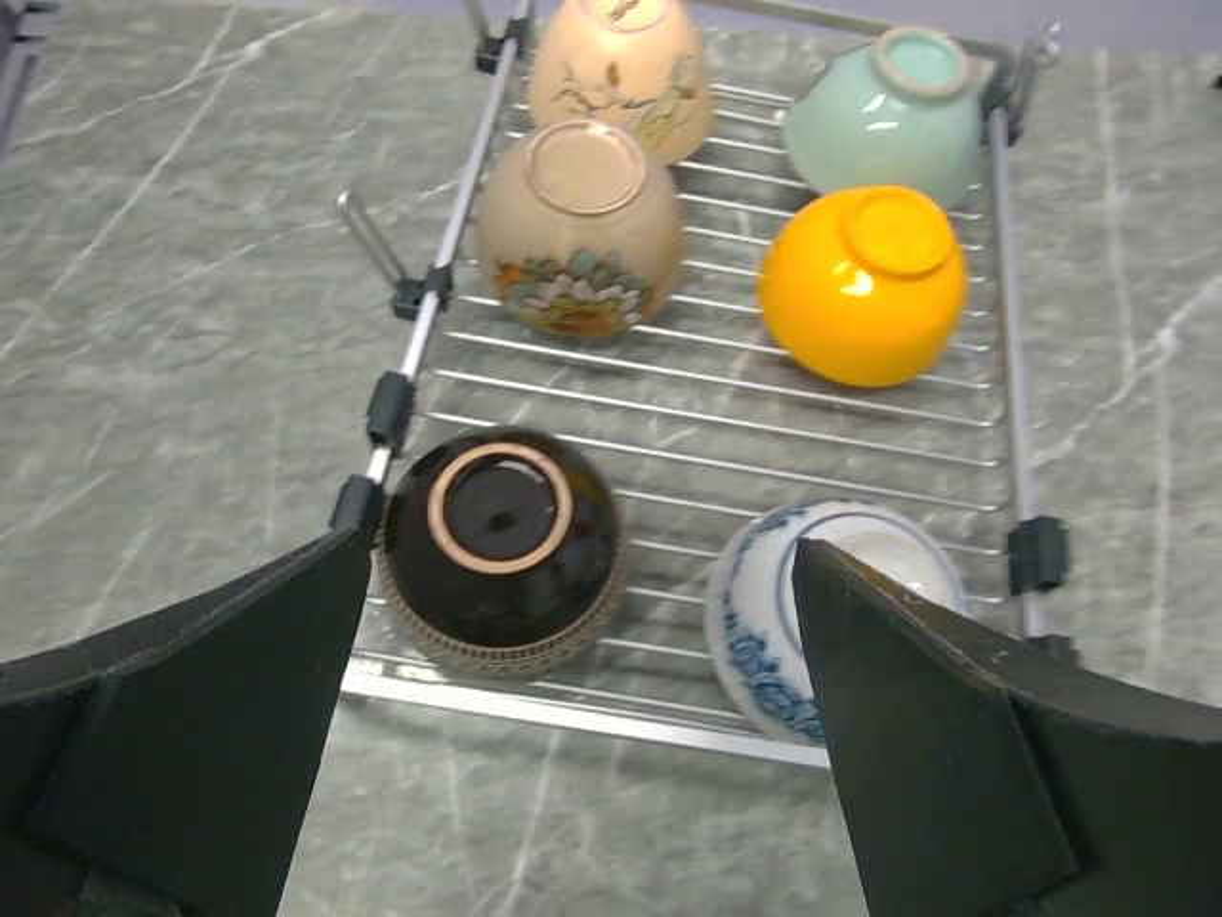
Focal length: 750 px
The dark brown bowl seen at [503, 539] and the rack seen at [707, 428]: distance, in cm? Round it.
I get 18 cm.
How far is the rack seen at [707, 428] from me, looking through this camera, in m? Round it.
Roughly 0.42 m.
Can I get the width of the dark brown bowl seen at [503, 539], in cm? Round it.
The dark brown bowl seen at [503, 539]: about 10 cm.
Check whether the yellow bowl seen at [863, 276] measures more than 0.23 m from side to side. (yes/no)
No.
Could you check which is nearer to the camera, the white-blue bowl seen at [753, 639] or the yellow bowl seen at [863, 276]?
The white-blue bowl sits closer.
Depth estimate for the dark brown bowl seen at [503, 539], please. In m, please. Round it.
It's 0.28 m away.
